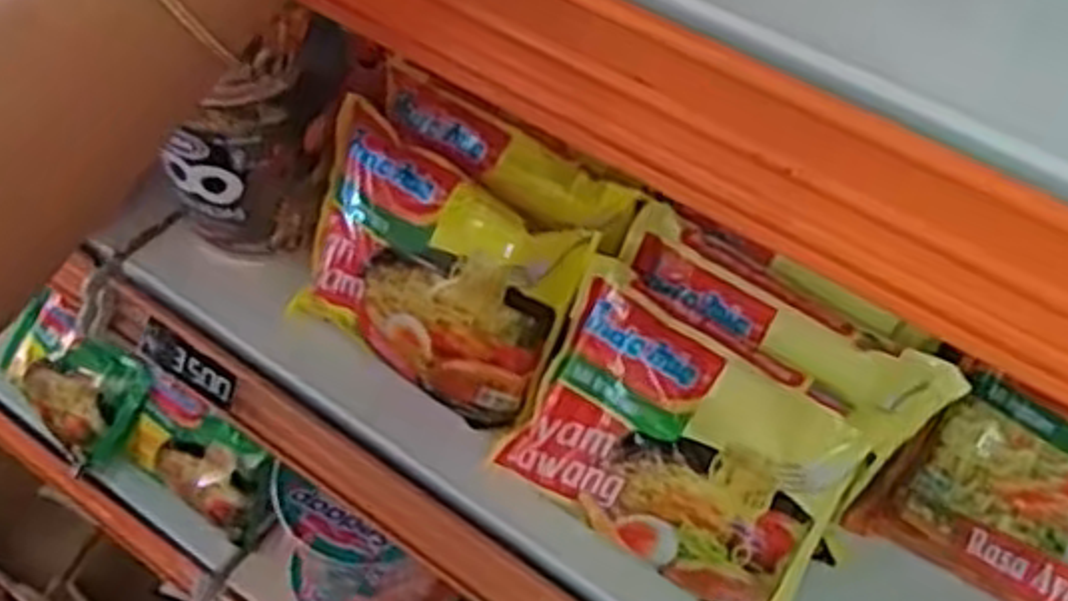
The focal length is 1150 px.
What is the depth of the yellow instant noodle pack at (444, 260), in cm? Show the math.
Edge pixels: (323, 201), (558, 338)
Actual size ≈ 12.6 cm
Size in the image = sqrt((558 - 323)^2 + (338 - 201)^2) = 272 px
Distance = focal length * actual size / size in the image = 1150 * 12.6 / 272 = 53.3 cm
